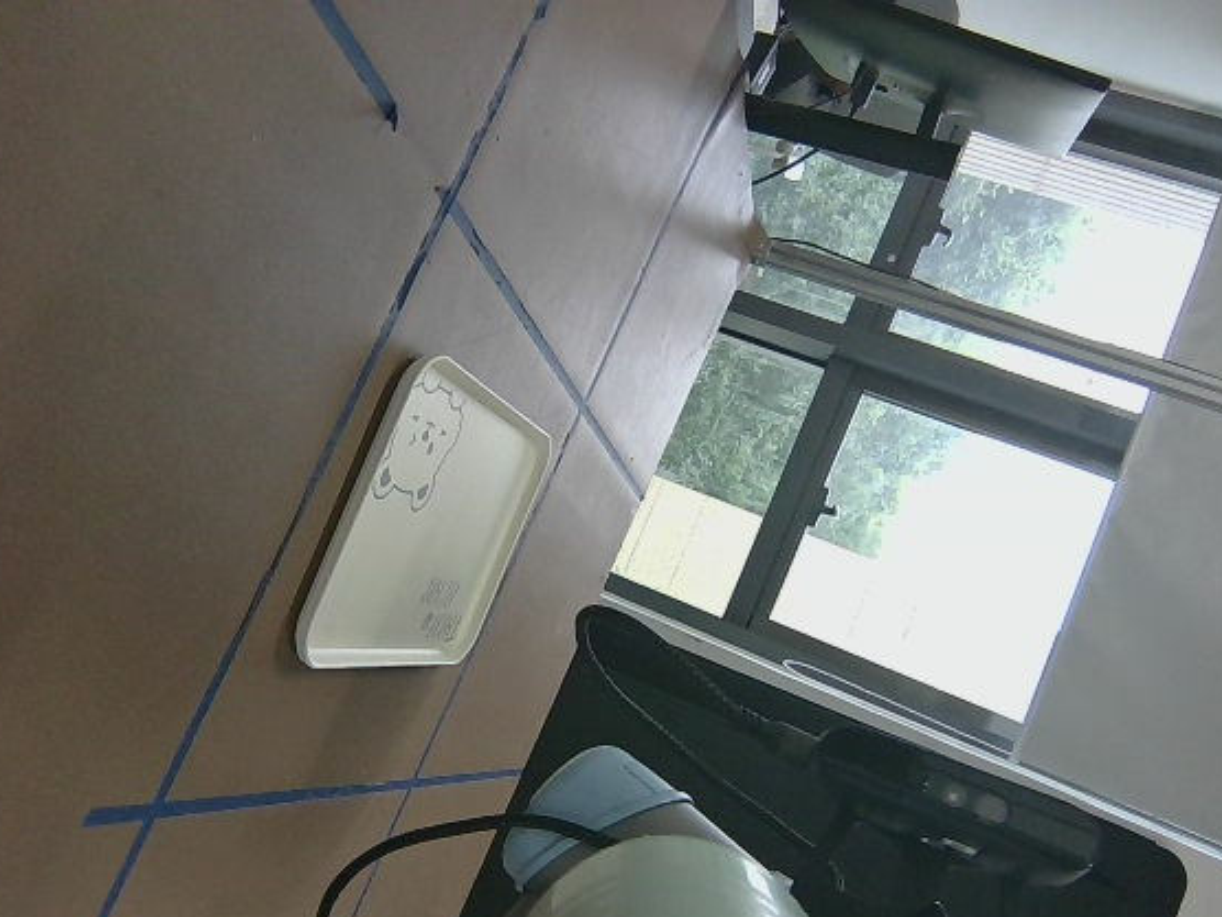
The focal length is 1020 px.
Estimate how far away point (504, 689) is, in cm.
111.0
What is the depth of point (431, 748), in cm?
96.2
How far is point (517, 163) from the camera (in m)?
0.684
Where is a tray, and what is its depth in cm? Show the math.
Position in the image: (447, 489)
Edge pixels: (371, 665), (488, 390)
Apparent size = sqrt((488 - 371)^2 + (665 - 390)^2) = 299 px
Real size: about 22.2 cm
Distance = focal length * real size / apparent size = 1020 * 22.2 / 299 = 75.7 cm
